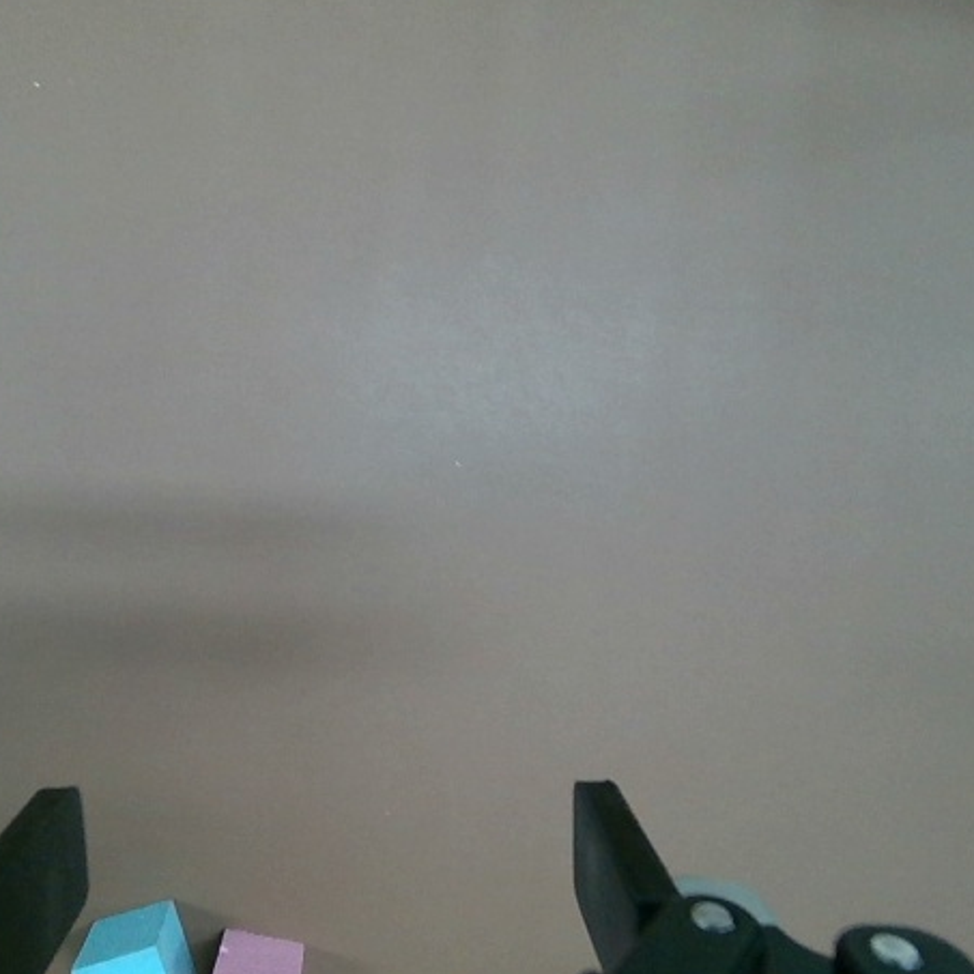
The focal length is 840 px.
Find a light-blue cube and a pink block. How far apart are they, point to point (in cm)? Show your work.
Light-blue cube: at (134, 960), depth ≈ 54.9 cm
Pink block: at (259, 970), depth ≈ 57.2 cm
Gap across the image ≈ 8.2 cm
Depth gap = 57.2 − 54.9 = 2.3 cm
Total distance = √(gap across the image² + depth gap²) = √(8.2² + 2.3²) = 8.5 cm
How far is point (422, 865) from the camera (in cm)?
60.3
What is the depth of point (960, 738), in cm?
60.6
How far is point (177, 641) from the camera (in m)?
0.585
